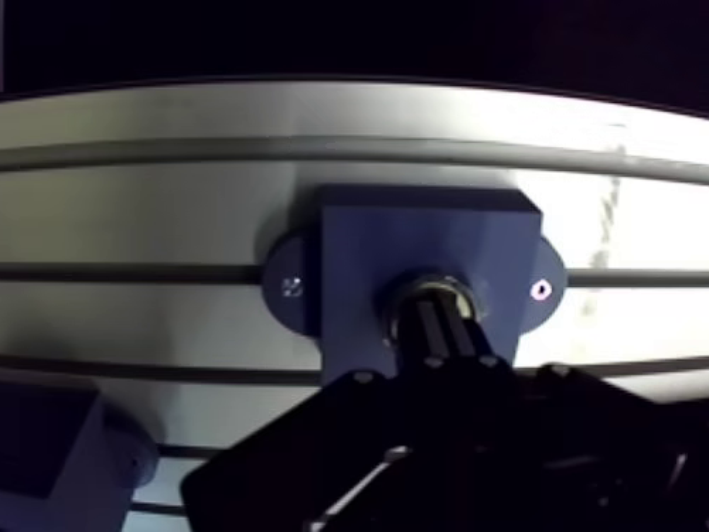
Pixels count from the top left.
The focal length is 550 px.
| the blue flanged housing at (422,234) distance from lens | 0.177 meters |
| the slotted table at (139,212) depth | 0.195 meters |
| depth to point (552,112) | 0.185 meters |
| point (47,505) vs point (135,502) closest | point (47,505) |
